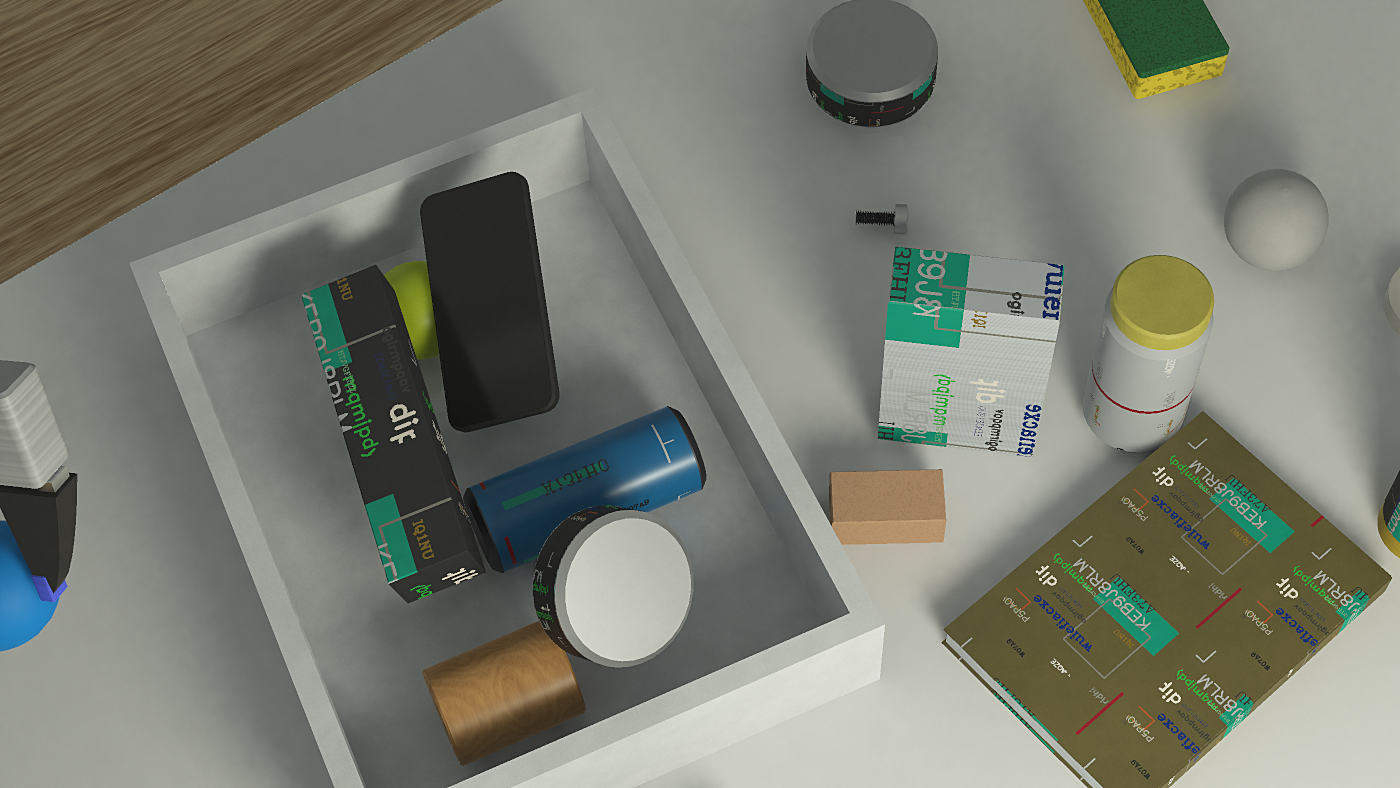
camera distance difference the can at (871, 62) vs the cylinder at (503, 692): 23cm
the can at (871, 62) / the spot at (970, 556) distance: 34cm
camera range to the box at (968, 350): 126cm
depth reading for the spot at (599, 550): 121cm
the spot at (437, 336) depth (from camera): 134cm
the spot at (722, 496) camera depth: 134cm
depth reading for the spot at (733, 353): 130cm
